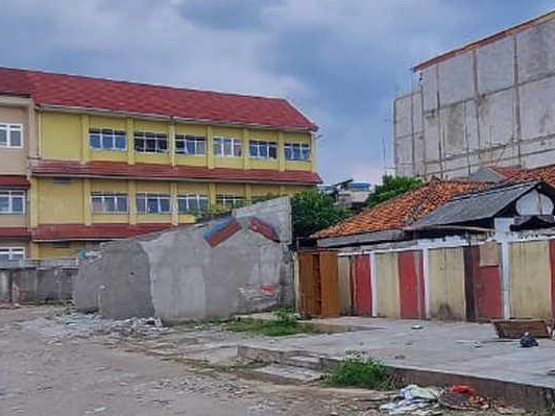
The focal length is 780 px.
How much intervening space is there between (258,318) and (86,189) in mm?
22465

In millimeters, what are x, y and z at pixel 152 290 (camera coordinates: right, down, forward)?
(-3315, 2374, 23568)

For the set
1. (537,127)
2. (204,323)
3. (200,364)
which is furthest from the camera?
(537,127)

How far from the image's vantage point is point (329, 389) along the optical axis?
10729mm

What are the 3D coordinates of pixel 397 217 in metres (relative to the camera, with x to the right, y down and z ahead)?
(3.82, 0.31, 24.16)

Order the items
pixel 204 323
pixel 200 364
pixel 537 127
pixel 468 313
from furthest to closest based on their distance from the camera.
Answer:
pixel 537 127
pixel 204 323
pixel 468 313
pixel 200 364

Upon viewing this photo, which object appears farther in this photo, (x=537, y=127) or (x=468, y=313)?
(x=537, y=127)

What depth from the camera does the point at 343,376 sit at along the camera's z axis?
1107 centimetres

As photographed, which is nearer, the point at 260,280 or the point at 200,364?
the point at 200,364

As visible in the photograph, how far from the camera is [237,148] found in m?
47.6

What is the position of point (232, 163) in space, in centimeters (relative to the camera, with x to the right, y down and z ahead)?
(-226, -255, 4720)

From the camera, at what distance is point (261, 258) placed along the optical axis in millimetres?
25277

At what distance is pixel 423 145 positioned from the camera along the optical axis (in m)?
47.6

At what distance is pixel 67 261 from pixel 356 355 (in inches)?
1199

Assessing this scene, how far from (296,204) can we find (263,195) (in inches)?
660

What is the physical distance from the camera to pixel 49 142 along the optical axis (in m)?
43.4

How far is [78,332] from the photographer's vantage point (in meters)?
23.0

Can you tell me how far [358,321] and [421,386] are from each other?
10390mm

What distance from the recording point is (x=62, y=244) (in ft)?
141

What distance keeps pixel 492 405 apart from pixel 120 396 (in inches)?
203

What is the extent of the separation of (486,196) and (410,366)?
375 inches

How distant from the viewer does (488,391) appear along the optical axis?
8954mm
